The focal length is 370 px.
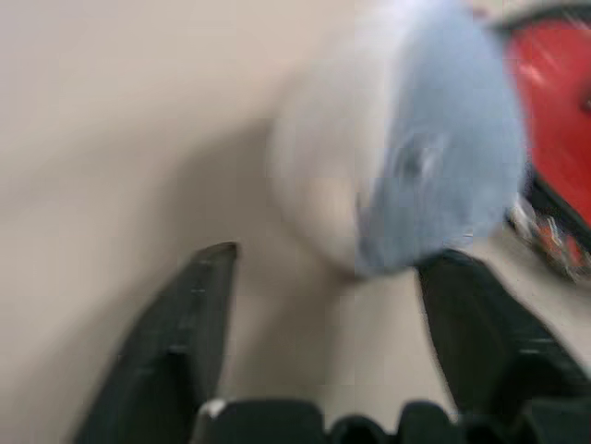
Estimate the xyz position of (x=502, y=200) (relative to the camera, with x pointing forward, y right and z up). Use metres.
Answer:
(0.093, 0.053, 0.006)

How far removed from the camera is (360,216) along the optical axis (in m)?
0.08

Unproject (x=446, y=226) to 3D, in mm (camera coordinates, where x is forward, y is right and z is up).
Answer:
(88, 37, 0)

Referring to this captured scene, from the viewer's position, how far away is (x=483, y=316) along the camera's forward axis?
0.07 m

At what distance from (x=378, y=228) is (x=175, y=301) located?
0.05 m

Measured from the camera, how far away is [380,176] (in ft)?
0.27

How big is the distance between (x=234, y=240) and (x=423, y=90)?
0.216ft

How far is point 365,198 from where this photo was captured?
8.3 centimetres

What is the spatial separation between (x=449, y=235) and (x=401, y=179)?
20 mm

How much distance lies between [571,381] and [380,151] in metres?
0.06

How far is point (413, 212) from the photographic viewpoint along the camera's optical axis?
0.09 metres

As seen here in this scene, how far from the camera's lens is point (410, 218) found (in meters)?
0.09

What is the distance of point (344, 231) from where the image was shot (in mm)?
86

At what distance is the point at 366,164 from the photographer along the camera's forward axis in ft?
0.27

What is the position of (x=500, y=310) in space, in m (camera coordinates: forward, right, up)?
(0.070, 0.039, -0.017)

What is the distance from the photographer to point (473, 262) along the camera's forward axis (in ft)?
0.27

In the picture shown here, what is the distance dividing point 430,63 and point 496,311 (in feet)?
0.18

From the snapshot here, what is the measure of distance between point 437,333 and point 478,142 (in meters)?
0.05
